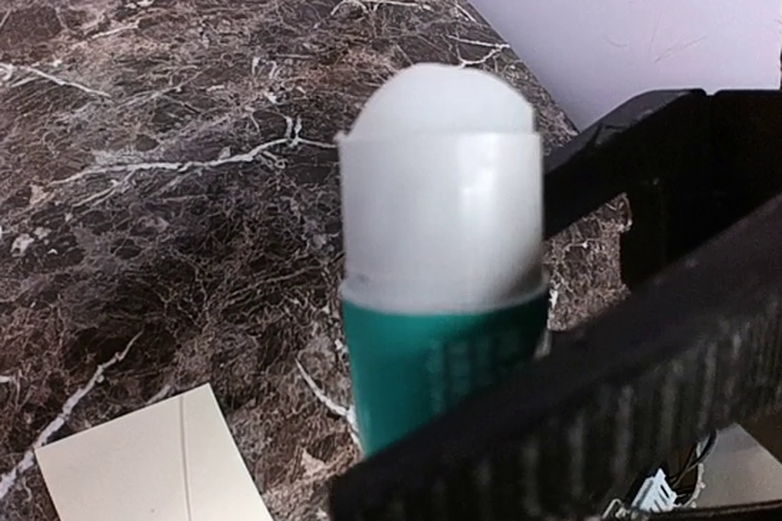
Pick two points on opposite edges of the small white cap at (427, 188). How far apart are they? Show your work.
Physical span: about 1.9 cm
Opposite edges: (342, 191), (540, 186)
Apparent span = sqrt((540 - 342)^2 + (191 - 186)^2) = 198 px
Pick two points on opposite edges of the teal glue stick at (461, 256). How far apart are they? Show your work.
Physical span: about 1.9 cm
Opposite edges: (346, 261), (541, 253)
Apparent span = sqrt((541 - 346)^2 + (261 - 253)^2) = 195 px
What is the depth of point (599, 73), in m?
0.613
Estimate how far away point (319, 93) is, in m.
0.388
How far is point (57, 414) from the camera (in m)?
0.200
